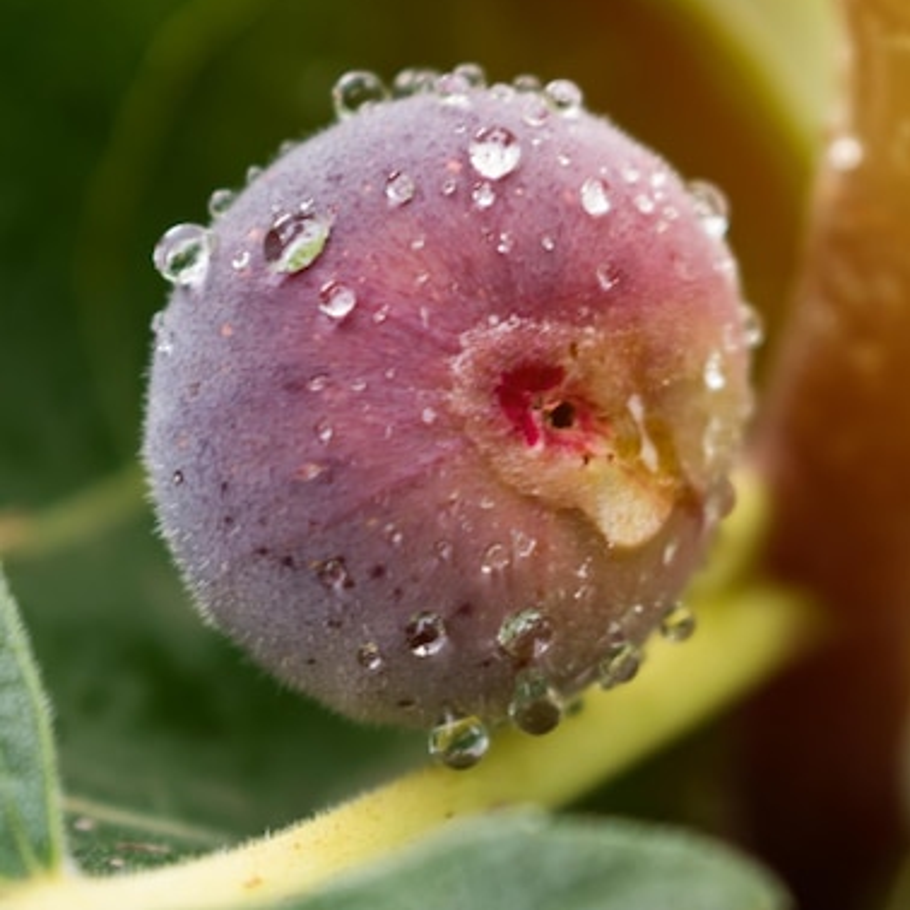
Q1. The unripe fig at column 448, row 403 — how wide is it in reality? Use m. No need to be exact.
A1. ~0.04 m

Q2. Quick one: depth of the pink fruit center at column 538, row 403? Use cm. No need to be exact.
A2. ~18 cm

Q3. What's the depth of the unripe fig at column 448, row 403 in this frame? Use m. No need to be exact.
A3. ~0.18 m

